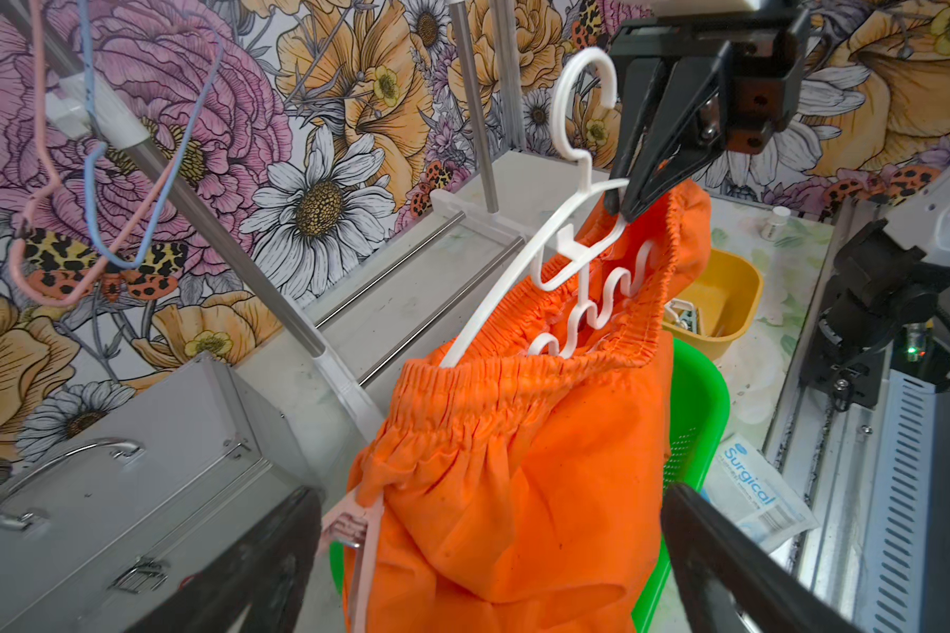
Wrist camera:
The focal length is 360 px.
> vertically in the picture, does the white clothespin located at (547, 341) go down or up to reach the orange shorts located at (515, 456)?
down
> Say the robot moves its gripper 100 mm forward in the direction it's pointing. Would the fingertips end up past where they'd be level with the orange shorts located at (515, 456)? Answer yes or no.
yes
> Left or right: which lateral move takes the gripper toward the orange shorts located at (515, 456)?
right
